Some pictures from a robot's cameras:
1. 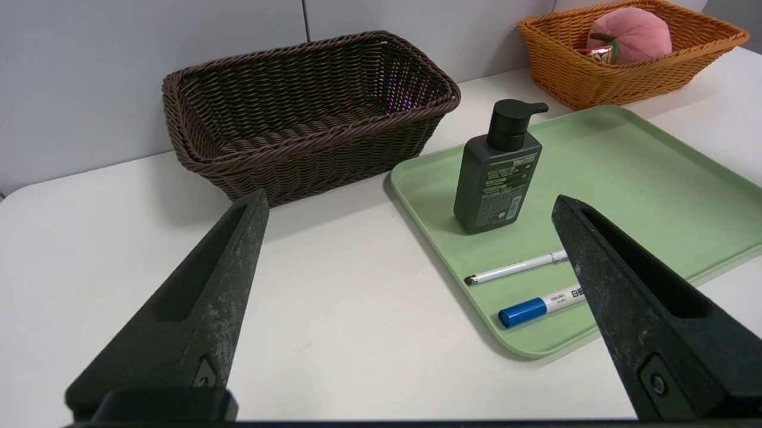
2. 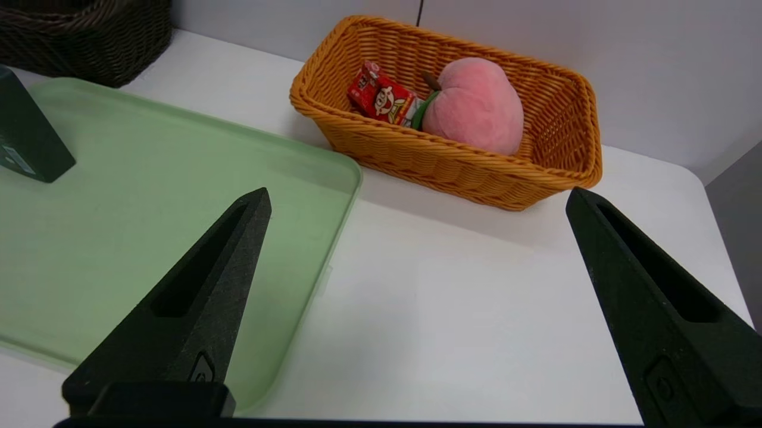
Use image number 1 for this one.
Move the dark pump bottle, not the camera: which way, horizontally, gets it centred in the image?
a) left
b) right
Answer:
a)
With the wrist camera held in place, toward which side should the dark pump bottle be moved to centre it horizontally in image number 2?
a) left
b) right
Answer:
b)
